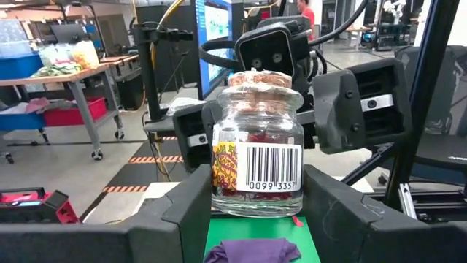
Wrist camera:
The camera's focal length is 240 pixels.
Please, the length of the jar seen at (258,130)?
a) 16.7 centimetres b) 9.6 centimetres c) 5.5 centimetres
c) 5.5 centimetres
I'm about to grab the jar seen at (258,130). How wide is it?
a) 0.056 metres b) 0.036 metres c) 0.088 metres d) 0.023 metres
b) 0.036 metres
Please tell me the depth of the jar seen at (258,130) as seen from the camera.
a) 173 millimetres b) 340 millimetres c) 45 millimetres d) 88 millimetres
d) 88 millimetres
